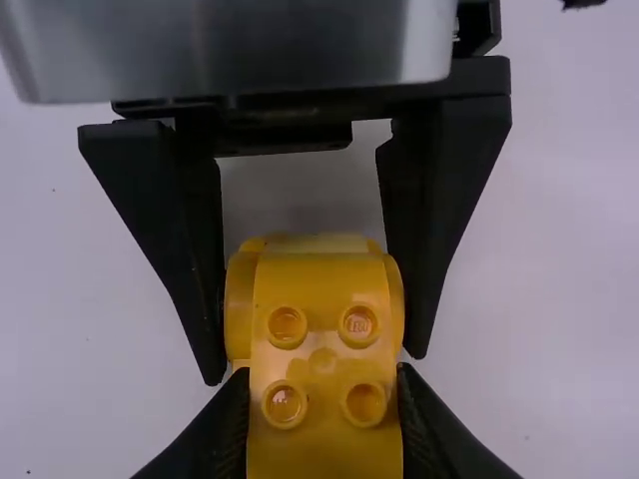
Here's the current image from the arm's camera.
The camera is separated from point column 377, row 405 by 8 centimetres.
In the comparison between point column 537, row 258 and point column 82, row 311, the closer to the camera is point column 82, row 311.
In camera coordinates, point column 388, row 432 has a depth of 8 centimetres.
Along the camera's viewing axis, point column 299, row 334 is 9 centimetres out.
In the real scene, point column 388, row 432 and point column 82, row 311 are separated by 11 centimetres, point to point.
